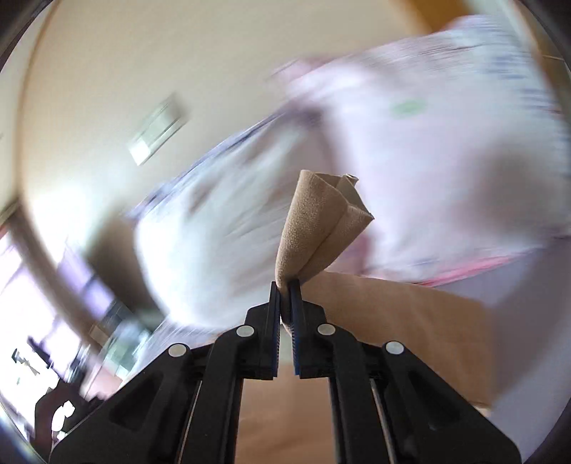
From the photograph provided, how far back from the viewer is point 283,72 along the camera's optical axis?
351 mm

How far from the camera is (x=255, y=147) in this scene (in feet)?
1.05

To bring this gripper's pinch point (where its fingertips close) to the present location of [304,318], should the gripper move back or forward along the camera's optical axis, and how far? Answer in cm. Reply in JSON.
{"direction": "back", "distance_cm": 4.2}

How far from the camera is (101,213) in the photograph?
649 millimetres

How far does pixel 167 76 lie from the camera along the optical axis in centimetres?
39.4

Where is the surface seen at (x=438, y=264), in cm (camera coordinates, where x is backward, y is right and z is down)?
(-27.4, 24.4, 5.1)

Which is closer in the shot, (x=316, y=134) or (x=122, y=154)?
(x=316, y=134)

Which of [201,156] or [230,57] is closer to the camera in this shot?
[230,57]

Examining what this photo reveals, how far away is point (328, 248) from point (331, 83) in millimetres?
239

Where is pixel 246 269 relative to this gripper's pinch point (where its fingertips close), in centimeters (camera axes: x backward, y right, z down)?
(-22.0, -5.8, 2.4)

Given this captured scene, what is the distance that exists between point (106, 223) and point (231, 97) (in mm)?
689

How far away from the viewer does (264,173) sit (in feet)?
1.02

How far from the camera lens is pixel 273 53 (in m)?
0.34

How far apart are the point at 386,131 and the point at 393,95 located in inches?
1.83

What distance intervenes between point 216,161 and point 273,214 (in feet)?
0.49

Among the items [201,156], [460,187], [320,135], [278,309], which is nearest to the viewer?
[278,309]

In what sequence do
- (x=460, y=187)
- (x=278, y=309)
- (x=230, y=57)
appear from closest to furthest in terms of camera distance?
(x=278, y=309) → (x=460, y=187) → (x=230, y=57)

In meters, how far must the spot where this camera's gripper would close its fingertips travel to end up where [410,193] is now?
0.21

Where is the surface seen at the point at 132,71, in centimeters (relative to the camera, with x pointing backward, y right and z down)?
(-39.6, -43.8, -47.1)

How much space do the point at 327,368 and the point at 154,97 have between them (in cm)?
64.3

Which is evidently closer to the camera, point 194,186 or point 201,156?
point 194,186

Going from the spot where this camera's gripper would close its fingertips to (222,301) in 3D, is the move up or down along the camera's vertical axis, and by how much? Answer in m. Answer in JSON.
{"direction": "down", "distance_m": 0.096}

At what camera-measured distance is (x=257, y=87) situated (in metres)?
0.38

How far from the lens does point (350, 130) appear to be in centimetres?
24.3

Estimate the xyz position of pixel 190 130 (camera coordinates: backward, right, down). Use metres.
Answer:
(-0.450, -0.217, -0.242)

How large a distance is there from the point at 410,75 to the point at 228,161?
29.8cm

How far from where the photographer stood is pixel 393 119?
0.20 metres
